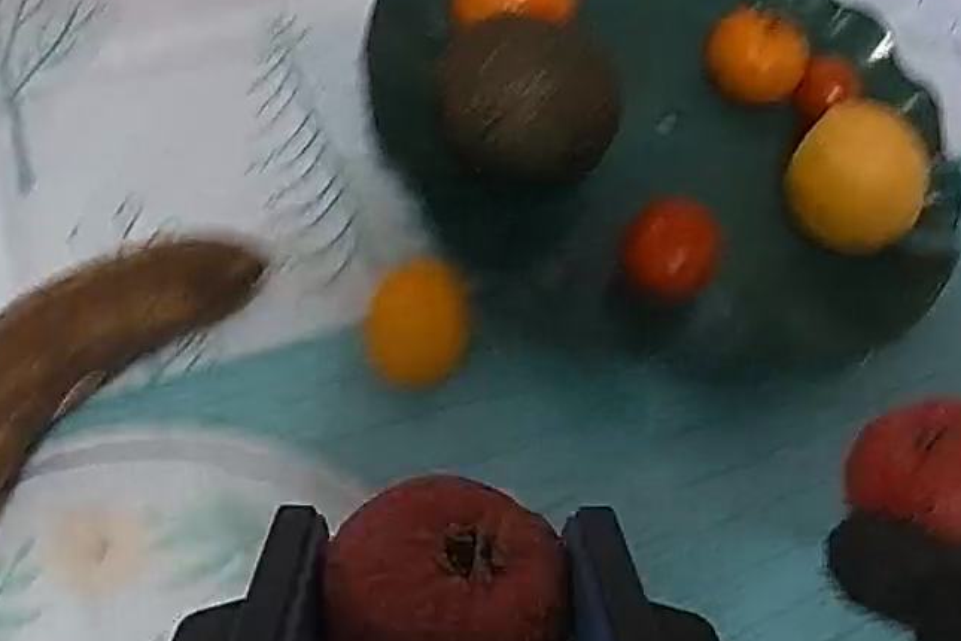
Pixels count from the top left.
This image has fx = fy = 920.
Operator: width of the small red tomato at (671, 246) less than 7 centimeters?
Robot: yep
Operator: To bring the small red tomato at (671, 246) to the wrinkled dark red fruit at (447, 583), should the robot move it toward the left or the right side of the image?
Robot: left
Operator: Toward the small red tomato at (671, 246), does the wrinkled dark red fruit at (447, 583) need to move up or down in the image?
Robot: up
